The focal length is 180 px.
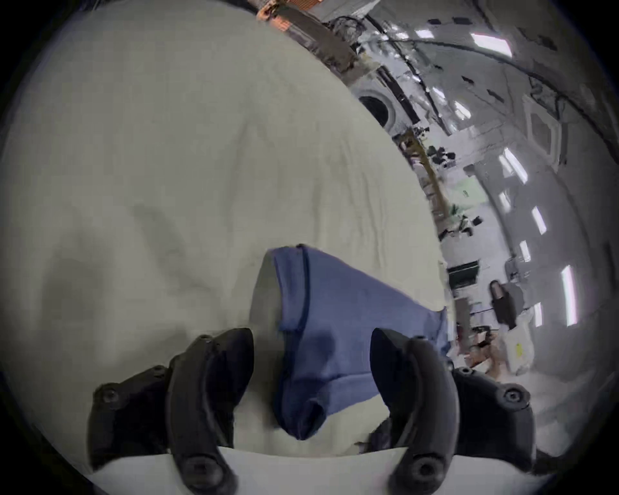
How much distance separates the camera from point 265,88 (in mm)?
176

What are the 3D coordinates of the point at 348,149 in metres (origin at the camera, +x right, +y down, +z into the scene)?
(0.070, -0.175, 0.292)

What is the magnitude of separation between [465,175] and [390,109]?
22.287 feet

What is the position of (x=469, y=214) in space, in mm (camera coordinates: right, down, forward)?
(4167, -879, 3554)

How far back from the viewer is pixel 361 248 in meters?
0.23

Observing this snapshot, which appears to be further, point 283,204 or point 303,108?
point 303,108

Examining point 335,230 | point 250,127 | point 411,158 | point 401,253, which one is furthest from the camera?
point 411,158

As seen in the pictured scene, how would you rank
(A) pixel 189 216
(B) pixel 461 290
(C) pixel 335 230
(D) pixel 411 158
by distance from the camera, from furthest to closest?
(B) pixel 461 290, (D) pixel 411 158, (C) pixel 335 230, (A) pixel 189 216

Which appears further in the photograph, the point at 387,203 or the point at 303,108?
the point at 387,203

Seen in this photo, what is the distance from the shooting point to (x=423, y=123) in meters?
5.42

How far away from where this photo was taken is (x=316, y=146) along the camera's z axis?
216 mm

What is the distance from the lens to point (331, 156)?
0.776ft

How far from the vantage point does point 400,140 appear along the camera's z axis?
1406 mm

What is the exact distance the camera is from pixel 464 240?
3.67 meters

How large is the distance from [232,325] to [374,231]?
24.0cm

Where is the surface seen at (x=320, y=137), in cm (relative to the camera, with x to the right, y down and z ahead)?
(1.5, -15.7, 23.2)

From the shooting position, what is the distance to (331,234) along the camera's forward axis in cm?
18.8

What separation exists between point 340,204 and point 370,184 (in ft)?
0.46

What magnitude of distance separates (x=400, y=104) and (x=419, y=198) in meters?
0.89

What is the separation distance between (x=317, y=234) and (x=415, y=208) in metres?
0.64

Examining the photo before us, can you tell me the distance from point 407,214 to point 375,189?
235 millimetres

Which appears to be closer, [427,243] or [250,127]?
[250,127]

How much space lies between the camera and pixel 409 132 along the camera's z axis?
1271 millimetres
